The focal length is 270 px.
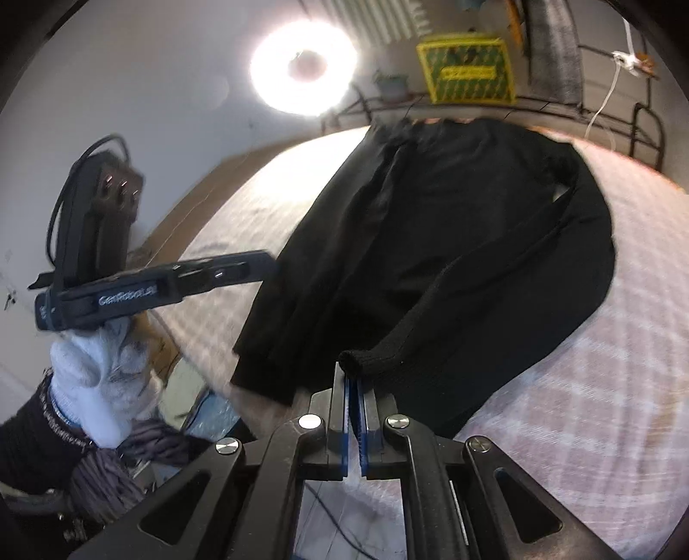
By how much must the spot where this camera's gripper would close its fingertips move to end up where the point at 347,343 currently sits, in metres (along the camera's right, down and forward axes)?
(-0.001, 0.006, 0.115)

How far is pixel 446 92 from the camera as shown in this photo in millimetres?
751

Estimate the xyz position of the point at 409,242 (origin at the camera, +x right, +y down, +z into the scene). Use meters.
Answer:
(0.068, -0.059, 0.280)

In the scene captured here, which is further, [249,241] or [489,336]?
[249,241]

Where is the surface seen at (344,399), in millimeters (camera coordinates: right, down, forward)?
(-1, 36, 90)

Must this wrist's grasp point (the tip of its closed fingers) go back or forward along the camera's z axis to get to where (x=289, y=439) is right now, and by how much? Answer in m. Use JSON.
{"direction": "back", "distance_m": 0.063}

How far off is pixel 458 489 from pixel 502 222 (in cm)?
27.2

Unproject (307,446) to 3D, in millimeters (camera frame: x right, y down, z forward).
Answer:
(-11, 43, 68)

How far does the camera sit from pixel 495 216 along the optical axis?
0.836ft

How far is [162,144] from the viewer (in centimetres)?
174.5

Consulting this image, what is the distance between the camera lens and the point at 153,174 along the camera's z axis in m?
1.801

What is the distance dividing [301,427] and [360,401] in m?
0.026

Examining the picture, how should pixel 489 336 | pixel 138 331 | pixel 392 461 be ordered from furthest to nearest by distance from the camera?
pixel 489 336 > pixel 138 331 > pixel 392 461

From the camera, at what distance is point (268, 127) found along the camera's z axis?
1.969 m

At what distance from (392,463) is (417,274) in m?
0.210

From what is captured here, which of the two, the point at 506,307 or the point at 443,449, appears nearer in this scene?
the point at 443,449

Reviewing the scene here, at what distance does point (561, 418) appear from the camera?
0.134m

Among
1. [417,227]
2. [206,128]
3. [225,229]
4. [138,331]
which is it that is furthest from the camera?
[206,128]

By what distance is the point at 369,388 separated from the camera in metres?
0.095

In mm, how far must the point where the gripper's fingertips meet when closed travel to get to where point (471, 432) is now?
110

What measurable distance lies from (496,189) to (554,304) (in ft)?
0.579

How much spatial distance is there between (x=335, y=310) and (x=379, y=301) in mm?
44

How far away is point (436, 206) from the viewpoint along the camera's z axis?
0.296 m

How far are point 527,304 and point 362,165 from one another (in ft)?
1.196

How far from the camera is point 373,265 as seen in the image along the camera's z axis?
0.282m

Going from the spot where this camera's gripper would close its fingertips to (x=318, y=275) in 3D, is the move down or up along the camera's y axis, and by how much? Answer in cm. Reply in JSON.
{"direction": "up", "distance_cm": 6.0}

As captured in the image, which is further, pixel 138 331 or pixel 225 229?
pixel 225 229
